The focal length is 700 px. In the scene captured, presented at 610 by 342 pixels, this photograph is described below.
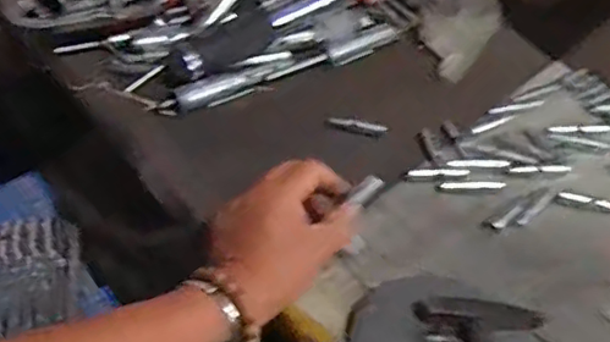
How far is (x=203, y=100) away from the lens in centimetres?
67.0

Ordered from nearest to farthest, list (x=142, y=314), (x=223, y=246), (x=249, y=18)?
(x=142, y=314)
(x=223, y=246)
(x=249, y=18)

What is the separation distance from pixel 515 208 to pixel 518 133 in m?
0.099

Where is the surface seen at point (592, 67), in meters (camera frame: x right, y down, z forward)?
(0.305, -0.111, 0.798)

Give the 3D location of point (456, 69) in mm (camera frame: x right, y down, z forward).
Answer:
(156, -107, 758)

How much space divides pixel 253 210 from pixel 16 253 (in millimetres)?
299

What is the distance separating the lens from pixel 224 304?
0.483 meters

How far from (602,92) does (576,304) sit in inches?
10.81

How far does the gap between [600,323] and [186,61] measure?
1.354 feet

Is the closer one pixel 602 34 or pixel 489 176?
pixel 489 176

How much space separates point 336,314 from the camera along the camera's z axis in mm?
519

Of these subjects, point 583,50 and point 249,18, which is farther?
point 583,50

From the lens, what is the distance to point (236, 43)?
0.705m

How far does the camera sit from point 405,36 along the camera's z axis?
778mm

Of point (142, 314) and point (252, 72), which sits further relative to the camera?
point (252, 72)

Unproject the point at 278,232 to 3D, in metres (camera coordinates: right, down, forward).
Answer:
(-0.020, 0.044, 0.501)

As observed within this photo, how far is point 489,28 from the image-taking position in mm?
804

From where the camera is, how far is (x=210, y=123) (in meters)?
0.673

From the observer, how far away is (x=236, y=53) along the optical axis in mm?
703

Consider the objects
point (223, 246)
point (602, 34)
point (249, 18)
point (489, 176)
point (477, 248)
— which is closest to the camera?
point (223, 246)

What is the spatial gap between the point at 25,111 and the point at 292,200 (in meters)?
0.560

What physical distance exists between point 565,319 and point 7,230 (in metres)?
0.507

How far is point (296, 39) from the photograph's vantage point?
74.7cm
